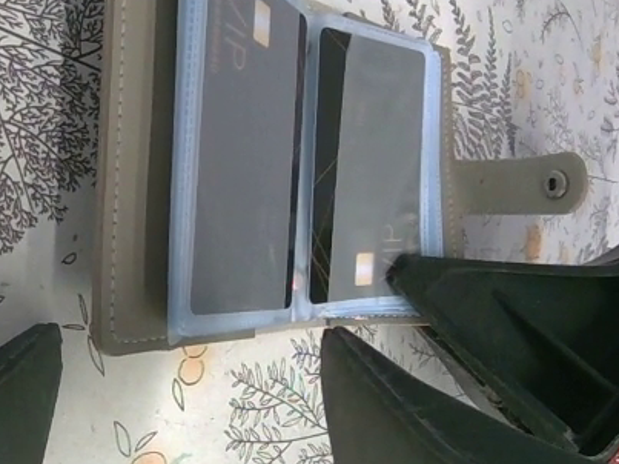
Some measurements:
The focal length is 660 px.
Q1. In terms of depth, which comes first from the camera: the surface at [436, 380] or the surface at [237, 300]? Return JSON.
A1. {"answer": "surface at [237, 300]"}

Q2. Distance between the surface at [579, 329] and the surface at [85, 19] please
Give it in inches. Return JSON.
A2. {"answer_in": 7.5}

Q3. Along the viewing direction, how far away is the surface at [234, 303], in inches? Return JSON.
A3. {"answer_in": 6.5}

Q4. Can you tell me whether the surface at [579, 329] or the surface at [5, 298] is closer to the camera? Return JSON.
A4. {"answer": "surface at [5, 298]"}

